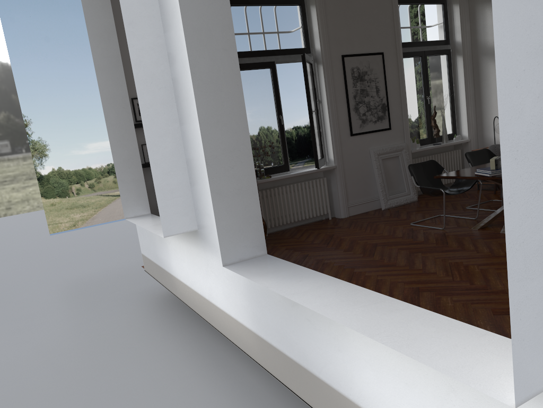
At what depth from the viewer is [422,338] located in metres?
1.54

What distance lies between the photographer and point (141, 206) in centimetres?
538

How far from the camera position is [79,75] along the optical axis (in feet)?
29.3

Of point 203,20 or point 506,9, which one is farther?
point 203,20

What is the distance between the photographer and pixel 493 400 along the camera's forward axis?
5.13 ft

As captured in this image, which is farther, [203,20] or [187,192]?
[187,192]

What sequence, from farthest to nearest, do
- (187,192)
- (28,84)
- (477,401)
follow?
1. (28,84)
2. (187,192)
3. (477,401)

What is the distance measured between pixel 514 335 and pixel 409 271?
3.85 m

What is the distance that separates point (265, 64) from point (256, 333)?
5138 mm

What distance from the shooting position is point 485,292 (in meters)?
4.04

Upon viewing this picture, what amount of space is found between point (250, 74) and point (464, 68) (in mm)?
4474

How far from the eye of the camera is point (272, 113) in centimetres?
751

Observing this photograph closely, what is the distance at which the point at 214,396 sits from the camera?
149 inches

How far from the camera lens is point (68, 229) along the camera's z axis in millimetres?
9074

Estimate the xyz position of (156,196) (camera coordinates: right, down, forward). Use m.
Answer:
(-0.93, -0.15, 3.81)

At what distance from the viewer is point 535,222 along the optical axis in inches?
43.3

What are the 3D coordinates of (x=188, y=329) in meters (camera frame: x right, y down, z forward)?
(-0.92, 1.27, 5.23)

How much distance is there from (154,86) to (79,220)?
20.4ft

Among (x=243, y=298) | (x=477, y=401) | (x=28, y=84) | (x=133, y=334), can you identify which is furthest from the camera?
(x=28, y=84)

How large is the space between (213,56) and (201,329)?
336cm

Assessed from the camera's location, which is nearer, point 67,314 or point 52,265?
point 67,314

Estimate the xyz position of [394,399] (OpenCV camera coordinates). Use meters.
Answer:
(0.54, 0.80, 2.04)

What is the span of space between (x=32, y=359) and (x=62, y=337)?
53 centimetres
